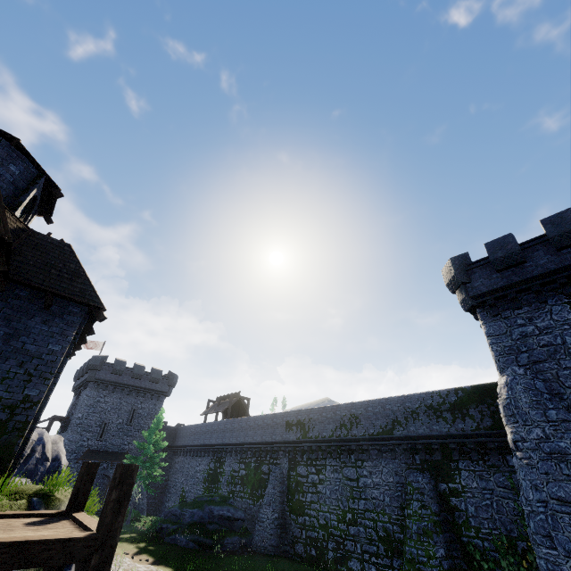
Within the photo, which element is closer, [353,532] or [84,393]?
[353,532]

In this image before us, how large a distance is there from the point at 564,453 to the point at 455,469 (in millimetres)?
6777

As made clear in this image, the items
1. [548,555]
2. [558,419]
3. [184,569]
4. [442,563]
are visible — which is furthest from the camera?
[184,569]

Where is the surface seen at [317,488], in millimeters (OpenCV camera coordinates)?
(2493, 15974, 22469)

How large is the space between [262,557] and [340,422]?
1096 centimetres

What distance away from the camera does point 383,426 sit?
65.7 feet

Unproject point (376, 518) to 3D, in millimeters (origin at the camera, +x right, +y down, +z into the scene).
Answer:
(5911, 15080, 18453)

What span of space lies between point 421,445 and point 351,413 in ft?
18.2

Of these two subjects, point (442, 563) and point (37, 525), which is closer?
point (37, 525)

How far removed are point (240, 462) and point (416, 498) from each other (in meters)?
19.7

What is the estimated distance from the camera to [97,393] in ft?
120

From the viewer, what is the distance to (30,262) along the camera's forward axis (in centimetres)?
1048

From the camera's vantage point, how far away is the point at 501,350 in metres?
14.5

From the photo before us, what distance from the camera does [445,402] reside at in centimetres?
1773

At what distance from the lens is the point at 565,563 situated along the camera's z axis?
32.1 feet

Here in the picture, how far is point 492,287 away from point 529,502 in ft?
31.5

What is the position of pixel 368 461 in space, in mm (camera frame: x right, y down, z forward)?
(5881, 12556, 20344)

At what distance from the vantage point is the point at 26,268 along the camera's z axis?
10.1 metres

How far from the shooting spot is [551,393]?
12.4 m

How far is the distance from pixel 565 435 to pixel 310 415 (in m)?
17.3

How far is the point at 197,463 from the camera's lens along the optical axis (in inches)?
1428

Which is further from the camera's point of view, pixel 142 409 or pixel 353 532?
pixel 142 409

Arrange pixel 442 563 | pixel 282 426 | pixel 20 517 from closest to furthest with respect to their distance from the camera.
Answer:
pixel 20 517
pixel 442 563
pixel 282 426
